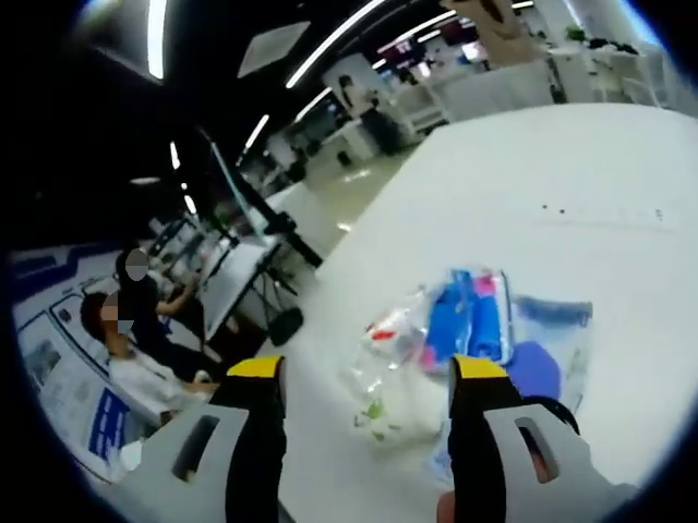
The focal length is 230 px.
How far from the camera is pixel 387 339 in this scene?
0.252 m

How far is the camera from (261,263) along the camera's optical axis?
431 millimetres

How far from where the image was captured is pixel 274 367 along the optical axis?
92mm

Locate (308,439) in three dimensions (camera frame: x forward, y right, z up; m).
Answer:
(0.249, -0.080, -0.271)

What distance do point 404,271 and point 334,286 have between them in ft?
0.546

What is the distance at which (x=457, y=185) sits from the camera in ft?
1.572

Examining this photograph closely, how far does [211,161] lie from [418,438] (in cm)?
60.4

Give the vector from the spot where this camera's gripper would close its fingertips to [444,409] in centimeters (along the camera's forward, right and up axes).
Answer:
(7.0, 7.7, -11.2)

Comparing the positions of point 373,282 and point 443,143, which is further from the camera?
point 443,143

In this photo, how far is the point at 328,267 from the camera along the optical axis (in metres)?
0.556

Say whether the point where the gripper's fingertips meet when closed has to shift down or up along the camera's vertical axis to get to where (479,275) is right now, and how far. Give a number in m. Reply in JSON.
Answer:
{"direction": "up", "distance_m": 0.027}

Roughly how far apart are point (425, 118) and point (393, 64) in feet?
4.660

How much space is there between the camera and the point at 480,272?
11.65 inches

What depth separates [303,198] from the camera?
187.4 centimetres

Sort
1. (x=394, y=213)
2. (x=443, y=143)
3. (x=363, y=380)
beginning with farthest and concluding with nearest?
(x=443, y=143), (x=394, y=213), (x=363, y=380)

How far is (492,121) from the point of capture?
0.617 meters

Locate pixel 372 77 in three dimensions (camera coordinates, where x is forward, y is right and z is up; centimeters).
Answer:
(346.7, 18.6, 339.1)

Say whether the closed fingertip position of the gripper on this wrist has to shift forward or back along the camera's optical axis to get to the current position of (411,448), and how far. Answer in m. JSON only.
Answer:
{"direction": "forward", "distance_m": 0.039}

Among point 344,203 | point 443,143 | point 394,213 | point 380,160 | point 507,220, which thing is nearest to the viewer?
point 507,220

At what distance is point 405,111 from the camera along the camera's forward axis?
223.1 cm

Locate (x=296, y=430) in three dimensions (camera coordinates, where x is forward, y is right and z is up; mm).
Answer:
(270, -104, -274)

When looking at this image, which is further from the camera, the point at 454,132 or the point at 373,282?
the point at 454,132

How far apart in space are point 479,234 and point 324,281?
34.6 cm

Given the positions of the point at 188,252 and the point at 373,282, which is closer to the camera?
the point at 373,282

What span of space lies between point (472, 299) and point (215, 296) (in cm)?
57.2

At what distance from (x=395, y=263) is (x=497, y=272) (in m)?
0.198

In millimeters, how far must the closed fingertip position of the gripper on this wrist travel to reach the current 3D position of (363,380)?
197
